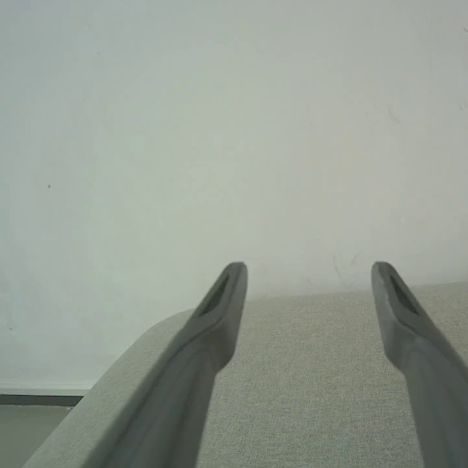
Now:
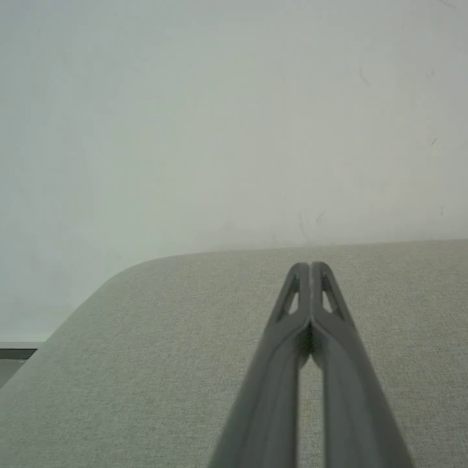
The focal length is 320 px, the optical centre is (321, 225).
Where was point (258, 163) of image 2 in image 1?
[289, 207]
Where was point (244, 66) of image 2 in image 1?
[272, 115]
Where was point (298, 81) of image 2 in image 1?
[325, 125]
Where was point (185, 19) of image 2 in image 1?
[215, 76]
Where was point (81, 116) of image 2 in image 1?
[121, 173]
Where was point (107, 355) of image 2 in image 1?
hidden
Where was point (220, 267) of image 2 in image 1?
[252, 319]
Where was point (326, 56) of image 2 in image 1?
[352, 97]
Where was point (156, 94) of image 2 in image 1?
[190, 148]
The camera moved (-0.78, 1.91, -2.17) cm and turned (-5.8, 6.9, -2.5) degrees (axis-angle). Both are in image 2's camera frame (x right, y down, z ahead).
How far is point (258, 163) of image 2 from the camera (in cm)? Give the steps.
In image 1: (289, 207)
Lens distortion: small
Corrected for the turn = (289, 207) rotated by (5.8, -6.9, 2.5) degrees = (250, 171)
Disparity in x = 250 − 258 = -8 px, too small to triangulate
Estimated depth ≈ 55.8 cm
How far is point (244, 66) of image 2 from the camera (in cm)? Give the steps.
In image 1: (272, 115)
Lens distortion: small
Corrected for the turn = (272, 115) rotated by (5.8, -6.9, 2.5) degrees = (235, 71)
Disparity in x = 235 − 244 = -9 px, too small to triangulate
Estimated depth ≈ 48.8 cm
